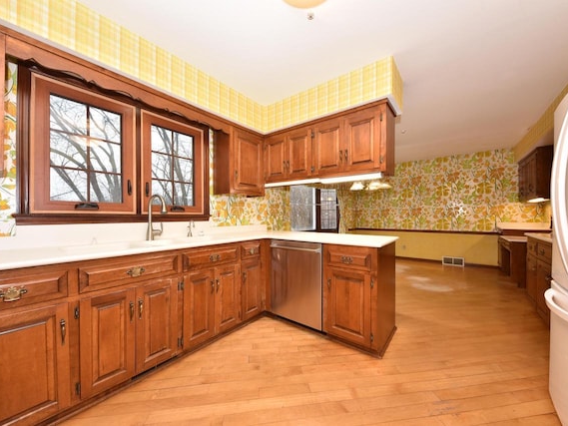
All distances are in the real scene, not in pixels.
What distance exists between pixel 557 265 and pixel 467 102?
93.3 inches

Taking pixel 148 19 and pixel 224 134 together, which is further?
pixel 224 134

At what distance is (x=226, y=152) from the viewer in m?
2.63

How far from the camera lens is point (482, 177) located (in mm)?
4965

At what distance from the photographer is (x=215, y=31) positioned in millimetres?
1805

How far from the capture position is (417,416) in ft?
4.41

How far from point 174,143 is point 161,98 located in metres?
0.43

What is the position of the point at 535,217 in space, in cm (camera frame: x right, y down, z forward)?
(482, 10, 447)

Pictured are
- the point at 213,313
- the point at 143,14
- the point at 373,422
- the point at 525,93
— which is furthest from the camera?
the point at 525,93

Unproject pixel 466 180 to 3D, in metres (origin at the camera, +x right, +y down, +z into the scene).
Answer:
(3.99, -0.72, 5.13)

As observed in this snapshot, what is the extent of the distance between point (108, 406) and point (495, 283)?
5.08 meters

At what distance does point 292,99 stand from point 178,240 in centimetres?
194

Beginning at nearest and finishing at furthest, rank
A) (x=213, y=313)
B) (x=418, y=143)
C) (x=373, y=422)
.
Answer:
1. (x=373, y=422)
2. (x=213, y=313)
3. (x=418, y=143)

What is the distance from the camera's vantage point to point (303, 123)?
2.62 metres

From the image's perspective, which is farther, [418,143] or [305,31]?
[418,143]

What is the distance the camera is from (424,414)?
1.35 m

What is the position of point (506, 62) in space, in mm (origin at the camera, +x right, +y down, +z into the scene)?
(1998, -1351, 2098)

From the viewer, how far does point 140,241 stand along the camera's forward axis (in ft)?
6.59

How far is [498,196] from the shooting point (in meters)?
4.82

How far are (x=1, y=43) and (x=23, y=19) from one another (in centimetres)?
18

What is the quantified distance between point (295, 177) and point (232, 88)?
117cm

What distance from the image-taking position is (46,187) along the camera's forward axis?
1.63m
